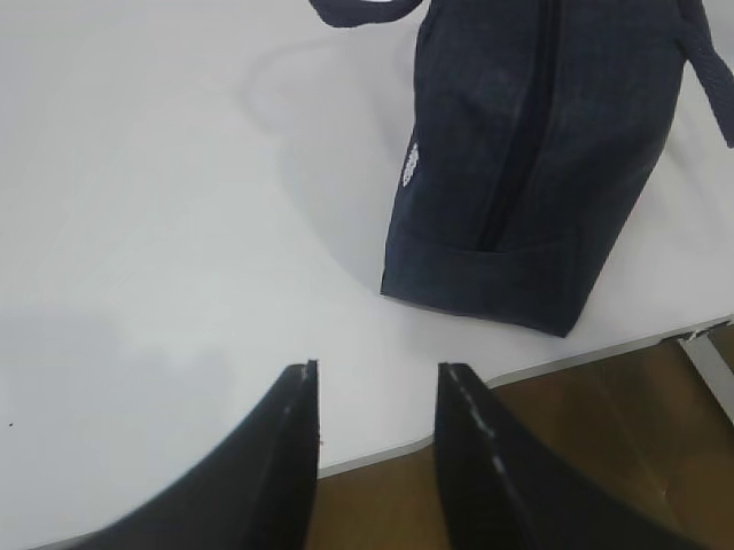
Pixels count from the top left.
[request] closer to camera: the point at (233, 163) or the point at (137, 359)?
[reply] point at (137, 359)
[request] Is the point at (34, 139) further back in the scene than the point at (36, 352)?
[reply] yep
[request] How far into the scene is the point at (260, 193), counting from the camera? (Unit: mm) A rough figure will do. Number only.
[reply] 446
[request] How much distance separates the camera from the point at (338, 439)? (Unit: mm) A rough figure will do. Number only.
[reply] 332
